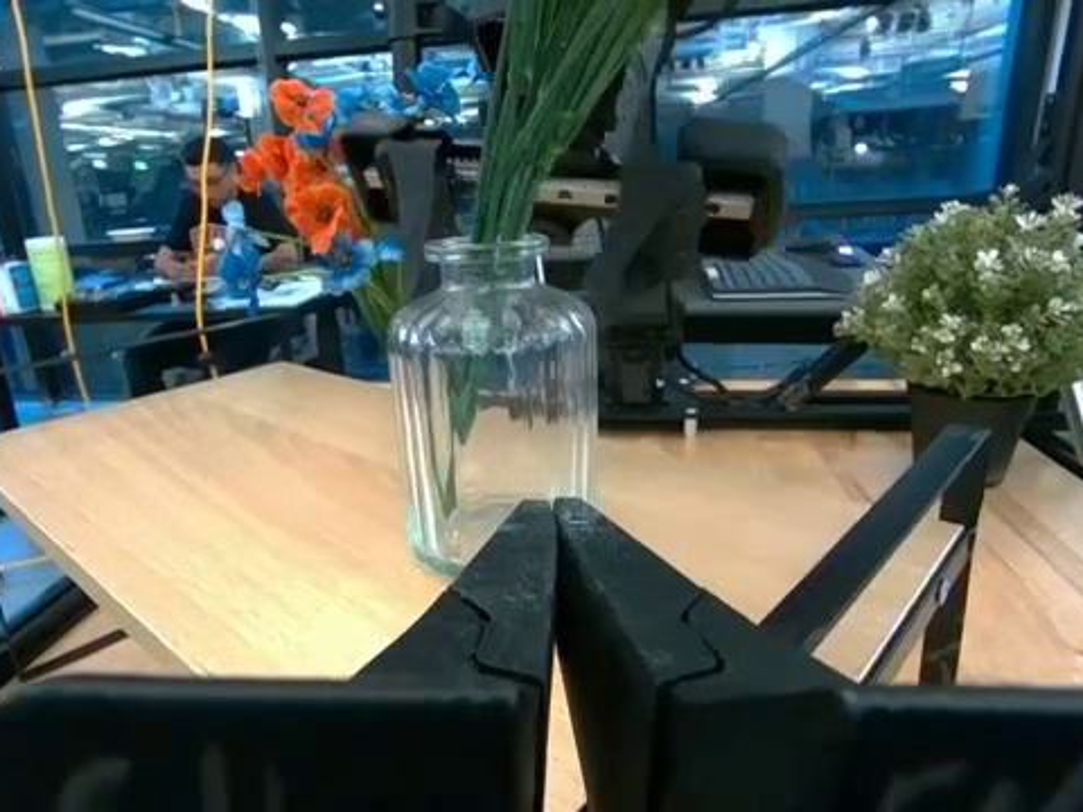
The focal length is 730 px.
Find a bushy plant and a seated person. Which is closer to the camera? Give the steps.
Bushy plant: at (991, 294), depth ≈ 51.0 cm
Seated person: at (215, 183), depth ≈ 287.4 cm
Compare the depths: 51.0 < 287.4
Answer: bushy plant
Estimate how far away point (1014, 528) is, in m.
0.525
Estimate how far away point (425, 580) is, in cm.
22.2
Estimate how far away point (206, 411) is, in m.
0.403
